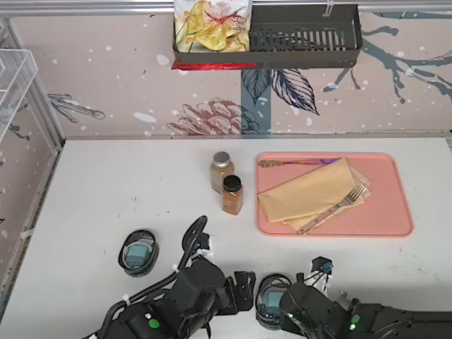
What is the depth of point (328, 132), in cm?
126.0
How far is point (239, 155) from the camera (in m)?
1.185
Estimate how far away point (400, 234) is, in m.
1.018
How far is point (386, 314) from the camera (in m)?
0.615
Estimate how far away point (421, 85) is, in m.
1.152
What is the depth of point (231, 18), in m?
0.863
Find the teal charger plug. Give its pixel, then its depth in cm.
(136, 255), 95.7 cm
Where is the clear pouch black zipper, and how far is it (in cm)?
(138, 252), 96.9 cm
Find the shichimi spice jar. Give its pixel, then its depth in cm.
(222, 167), 103.7 cm
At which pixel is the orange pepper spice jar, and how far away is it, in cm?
(233, 194), 100.2 cm
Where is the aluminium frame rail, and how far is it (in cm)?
(3, 3), 93.9 cm
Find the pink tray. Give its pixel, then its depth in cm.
(299, 193), 109.2 cm
